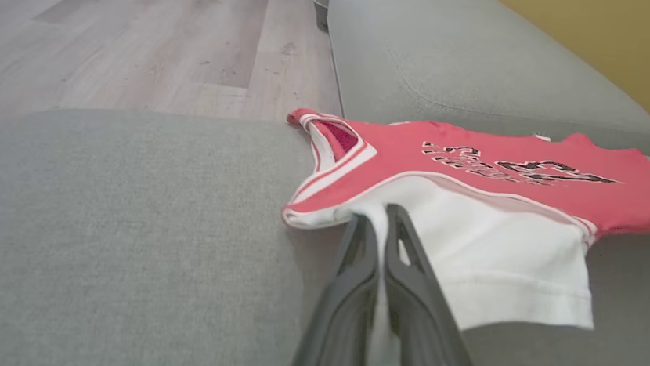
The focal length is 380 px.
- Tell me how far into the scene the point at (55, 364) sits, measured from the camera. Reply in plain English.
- The camera is separated from the point at (55, 364) by 18.7 cm.
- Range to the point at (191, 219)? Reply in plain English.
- The depth of the point at (191, 219) is 26.4 cm.
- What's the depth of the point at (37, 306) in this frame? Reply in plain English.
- Seen from the camera, the point at (37, 306) lies at a depth of 20.9 cm.
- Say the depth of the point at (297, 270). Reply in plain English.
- The point at (297, 270) appears at a camera distance of 23.7 cm.
